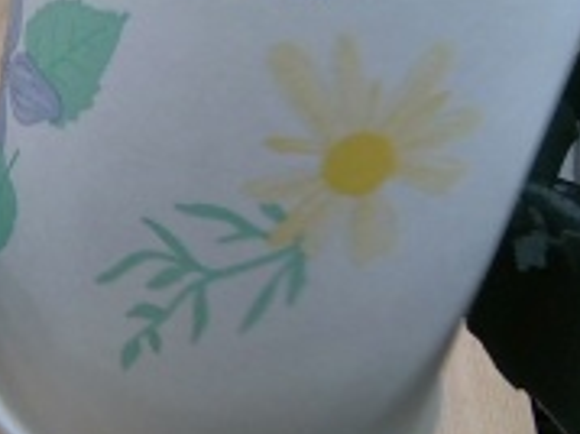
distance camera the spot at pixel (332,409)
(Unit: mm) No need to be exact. The spot at pixel (332,409) has a depth from the camera of 87mm.
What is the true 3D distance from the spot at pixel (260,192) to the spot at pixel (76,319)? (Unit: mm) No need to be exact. Measured in 3D, the distance from the spot at pixel (260,192) to the spot at pixel (76,319) is 27mm.
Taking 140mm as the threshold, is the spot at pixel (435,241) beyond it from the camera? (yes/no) No.
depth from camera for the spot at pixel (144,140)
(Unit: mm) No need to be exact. The camera's distance to the spot at pixel (144,140) comes out to 69mm.
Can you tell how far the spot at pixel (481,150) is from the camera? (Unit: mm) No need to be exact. The spot at pixel (481,150) lies at roughly 67mm from the camera.
